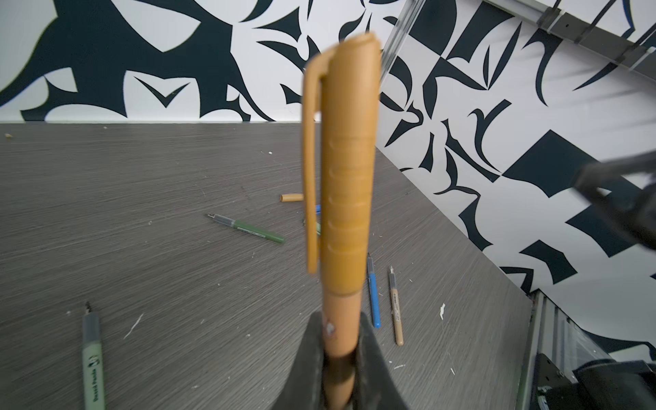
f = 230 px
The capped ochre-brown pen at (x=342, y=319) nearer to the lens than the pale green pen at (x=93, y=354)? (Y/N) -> Y
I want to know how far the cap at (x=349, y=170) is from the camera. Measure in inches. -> approx. 2.0in
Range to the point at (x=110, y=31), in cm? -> approx. 34.7cm
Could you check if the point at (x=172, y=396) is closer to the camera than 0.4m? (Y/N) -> Y
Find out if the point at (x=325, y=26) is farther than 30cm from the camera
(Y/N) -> Y
